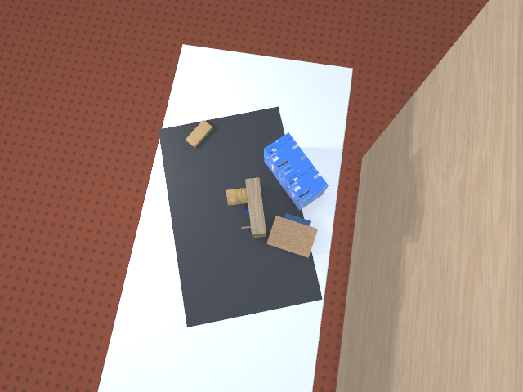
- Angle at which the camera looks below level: 77°
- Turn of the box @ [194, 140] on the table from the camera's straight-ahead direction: 43°
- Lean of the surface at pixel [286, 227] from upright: 75°
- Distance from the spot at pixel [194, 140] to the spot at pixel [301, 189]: 386 millimeters
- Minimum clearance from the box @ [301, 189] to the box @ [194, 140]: 198 millimeters
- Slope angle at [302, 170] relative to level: 0°
